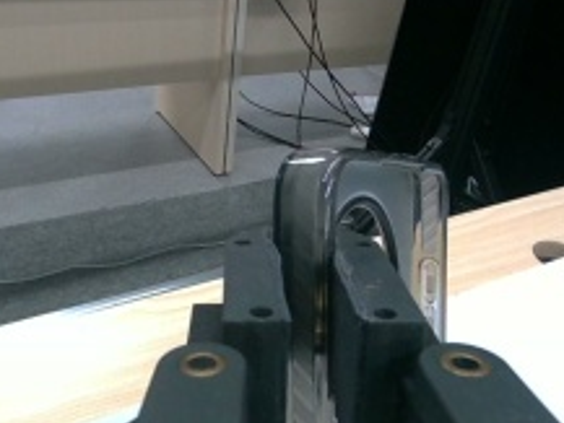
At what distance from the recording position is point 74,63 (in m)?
1.452

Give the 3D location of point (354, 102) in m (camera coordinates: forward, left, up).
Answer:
(2.001, -0.249, 0.378)

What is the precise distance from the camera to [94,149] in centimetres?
191.8

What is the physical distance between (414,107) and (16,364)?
1.379 metres

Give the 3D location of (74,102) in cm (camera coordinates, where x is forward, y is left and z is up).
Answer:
(221.8, 82.8, 43.3)

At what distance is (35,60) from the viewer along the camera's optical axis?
1.404 metres

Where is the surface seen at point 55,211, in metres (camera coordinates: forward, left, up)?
(1.587, 0.650, 0.000)

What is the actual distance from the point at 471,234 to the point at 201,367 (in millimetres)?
468

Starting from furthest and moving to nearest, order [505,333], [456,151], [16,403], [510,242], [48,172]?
[48,172], [456,151], [510,242], [505,333], [16,403]

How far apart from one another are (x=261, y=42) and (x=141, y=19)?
351 millimetres

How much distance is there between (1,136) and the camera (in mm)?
1929

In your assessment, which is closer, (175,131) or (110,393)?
(110,393)

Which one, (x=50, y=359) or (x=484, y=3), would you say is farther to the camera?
(x=484, y=3)

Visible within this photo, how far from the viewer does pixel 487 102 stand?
143.9 cm

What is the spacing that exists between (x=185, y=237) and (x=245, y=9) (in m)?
0.647

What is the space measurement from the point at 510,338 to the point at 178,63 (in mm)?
1388

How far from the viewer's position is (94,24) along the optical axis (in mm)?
1423

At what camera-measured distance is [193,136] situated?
6.367 ft

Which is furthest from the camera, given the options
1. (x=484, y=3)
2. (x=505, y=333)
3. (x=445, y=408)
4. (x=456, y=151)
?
(x=456, y=151)

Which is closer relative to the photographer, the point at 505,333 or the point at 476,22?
the point at 505,333

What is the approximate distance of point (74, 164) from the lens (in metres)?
1.816

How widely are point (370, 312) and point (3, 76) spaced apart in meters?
1.529

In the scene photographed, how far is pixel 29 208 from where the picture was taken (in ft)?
5.210
